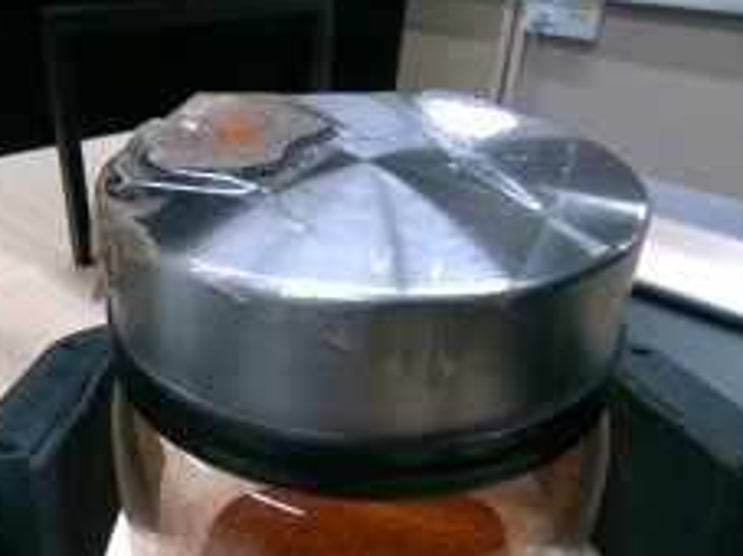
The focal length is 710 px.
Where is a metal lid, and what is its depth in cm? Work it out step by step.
Pixel: (371, 246)
Opposite edges: (107, 272), (634, 264)
Size in the image = √((634 − 107)² + (272 − 264)²) = 527 px
True size ≈ 5.1 cm
Distance = focal length × true size ÷ size in the image = 710 × 5.1 ÷ 527 = 6.9 cm
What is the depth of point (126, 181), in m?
0.08
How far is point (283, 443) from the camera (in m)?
0.07
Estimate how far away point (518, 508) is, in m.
0.07
